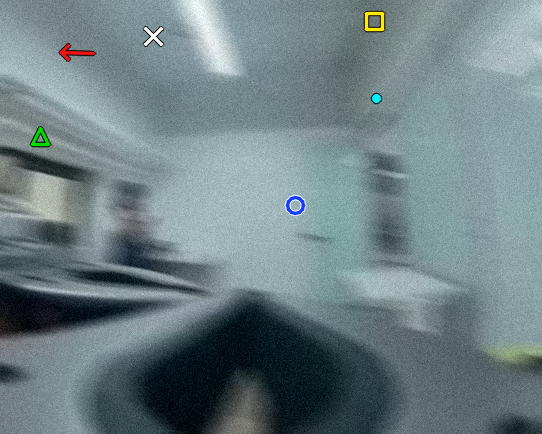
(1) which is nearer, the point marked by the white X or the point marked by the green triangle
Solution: the point marked by the green triangle
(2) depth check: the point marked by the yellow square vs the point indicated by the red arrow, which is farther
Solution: the point marked by the yellow square
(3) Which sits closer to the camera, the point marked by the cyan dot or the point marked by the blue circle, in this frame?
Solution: the point marked by the cyan dot
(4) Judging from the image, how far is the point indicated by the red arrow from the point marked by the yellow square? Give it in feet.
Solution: 11.4 ft
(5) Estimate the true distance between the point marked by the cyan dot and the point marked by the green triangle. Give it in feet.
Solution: 12.0 ft
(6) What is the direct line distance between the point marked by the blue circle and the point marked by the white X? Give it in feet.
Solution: 9.5 ft
